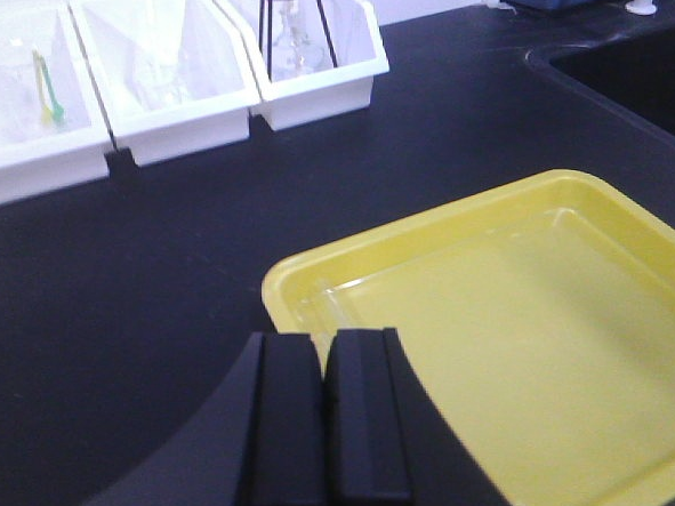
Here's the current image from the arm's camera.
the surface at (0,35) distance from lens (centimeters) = 64
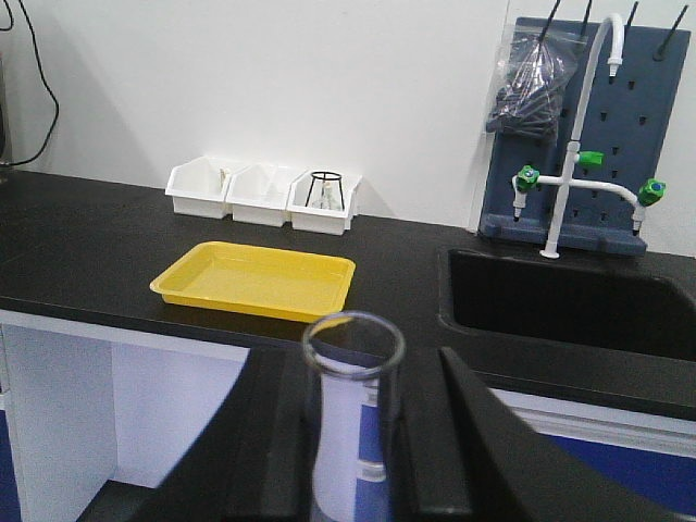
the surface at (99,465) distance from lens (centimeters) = 141
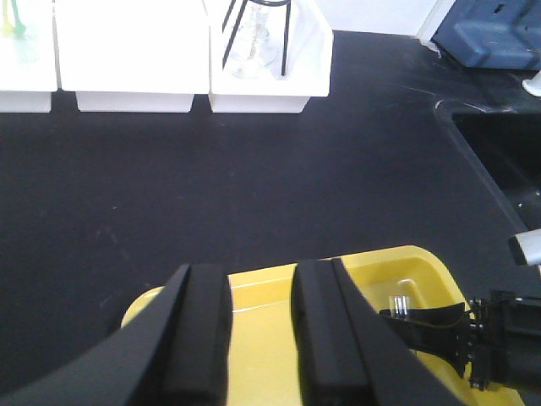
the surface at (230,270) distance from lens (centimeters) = 42
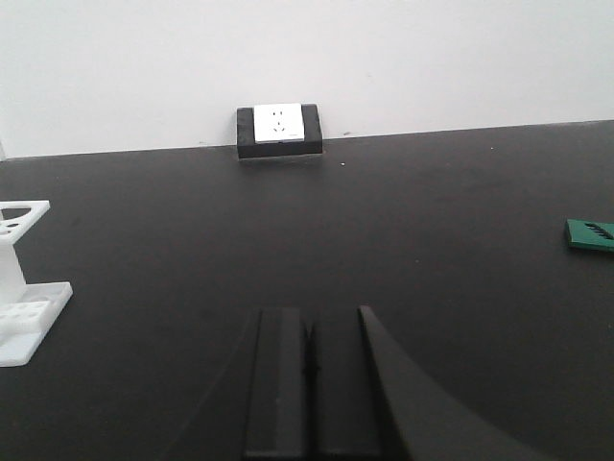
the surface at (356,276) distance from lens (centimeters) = 44
